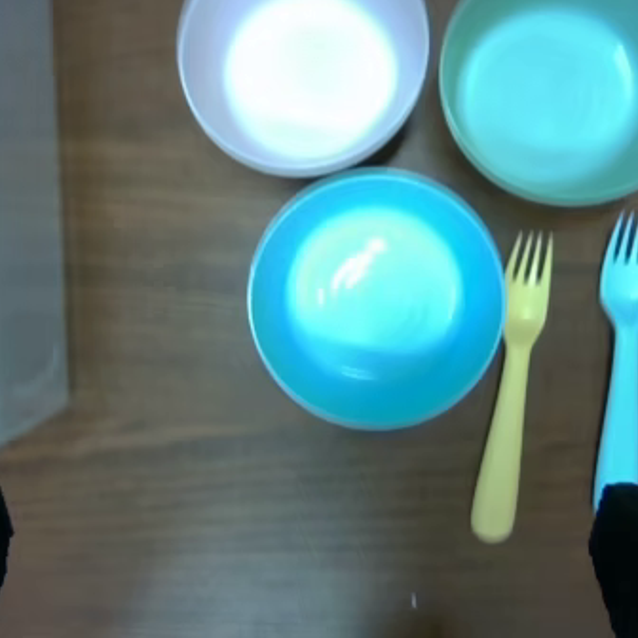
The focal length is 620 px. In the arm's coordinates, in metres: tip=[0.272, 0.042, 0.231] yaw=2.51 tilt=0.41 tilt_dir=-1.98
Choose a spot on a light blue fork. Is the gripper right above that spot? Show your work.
Light blue fork: at (627, 276)
Going straight down, the gripper lands at: (334, 344)
Error right in the picture ≈ 0.148 m
Error up in the picture ≈ 0.039 m
Picture right, in the arm's axes = (cos(yaw), sin(yaw)) = (cos(2.51), sin(2.51)) = (-0.807, 0.590)
Picture up, in the arm's axes = (-sin(yaw), cos(yaw)) = (-0.590, -0.807)
Move = error right * picture right + error up * picture up = 0.148 * (-0.807, 0.590) + 0.039 * (-0.590, -0.807) = (-0.142, 0.056) m
New position = tip + move = (0.272, 0.042) + (-0.142, 0.056) = (0.130, 0.098) m
Distance to move = sqrt((-0.142)^2 + 0.056^2) = 0.153 m
Lined up (within 0.02 m)? 0.153 >= 0.02, so no
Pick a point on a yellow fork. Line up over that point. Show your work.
Yellow fork: at (530, 270)
Going straight down, the gripper lands at: (334, 344)
Error right in the picture ≈ 0.102 m
Error up in the picture ≈ 0.041 m
Picture right, in the arm's axes = (cos(yaw), sin(yaw)) = (cos(2.51), sin(2.51)) = (-0.807, 0.590)
Picture up, in the arm's axes = (-sin(yaw), cos(yaw)) = (-0.590, -0.807)
Move = error right * picture right + error up * picture up = 0.102 * (-0.807, 0.590) + 0.041 * (-0.590, -0.807) = (-0.107, 0.027) m
New position = tip + move = (0.272, 0.042) + (-0.107, 0.027) = (0.165, 0.069) m
Distance to move = sqrt((-0.107)^2 + 0.027^2) = 0.110 m
Lined up before the move (within 0.02 m)? 0.110 >= 0.02, so no
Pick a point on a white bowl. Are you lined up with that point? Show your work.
White bowl: at (302, 27)
Going straight down, the gripper lands at: (334, 344)
Error right in the picture ≈ -0.019 m
Error up in the picture ≈ 0.171 m
Picture right, in the arm's axes = (cos(yaw), sin(yaw)) = (cos(2.51), sin(2.51)) = (-0.807, 0.590)
Picture up, in the arm's axes = (-sin(yaw), cos(yaw)) = (-0.590, -0.807)
Move = error right * picture right + error up * picture up = -0.019 * (-0.807, 0.590) + 0.171 * (-0.590, -0.807) = (-0.086, -0.149) m
New position = tip + move = (0.272, 0.042) + (-0.086, -0.149) = (0.186, -0.107) m
Distance to move = sqrt((-0.086)^2 + (-0.149)^2) = 0.172 m
Lined up (within 0.02 m)? 0.172 >= 0.02, so no
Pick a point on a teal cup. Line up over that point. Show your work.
Teal cup: at (581, 46)
Going straight down, the gripper lands at: (334, 344)
Error right in the picture ≈ 0.127 m
Error up in the picture ≈ 0.157 m
Picture right, in the arm's axes = (cos(yaw), sin(yaw)) = (cos(2.51), sin(2.51)) = (-0.807, 0.590)
Picture up, in the arm's axes = (-sin(yaw), cos(yaw)) = (-0.590, -0.807)
Move = error right * picture right + error up * picture up = 0.127 * (-0.807, 0.590) + 0.157 * (-0.590, -0.807) = (-0.195, -0.052) m
New position = tip + move = (0.272, 0.042) + (-0.195, -0.052) = (0.077, -0.010) m
Distance to move = sqrt((-0.195)^2 + (-0.052)^2) = 0.202 m
Lined up before the move (within 0.02 m)? 0.202 >= 0.02, so no
